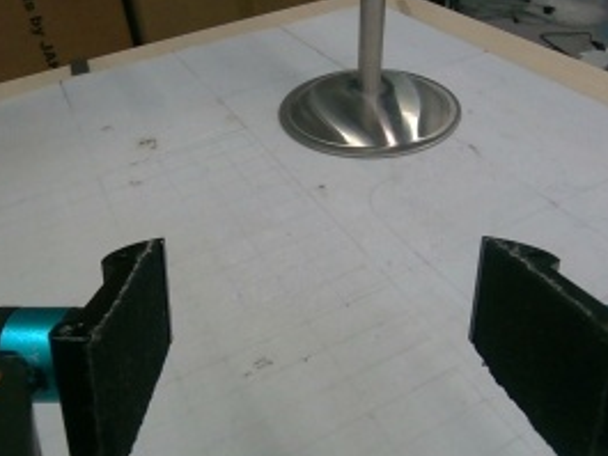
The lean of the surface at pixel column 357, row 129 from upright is 80°.
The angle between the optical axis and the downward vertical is 50°.
